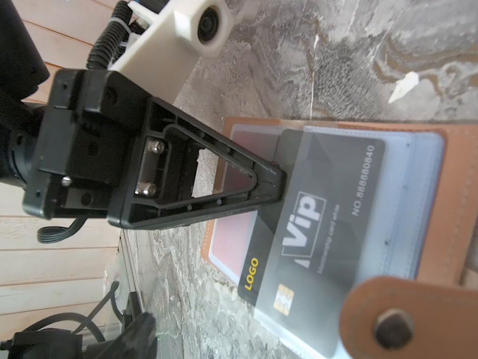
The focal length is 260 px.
Input: aim check on the black VIP credit card near x=301, y=263, tolerance 3 cm
(yes/no)
Output: Yes
Input: Tell me whether the jaws would still fall short of the black VIP credit card near x=301, y=263 once pushed 1.4 cm along their axis. (yes/no)
Output: Yes
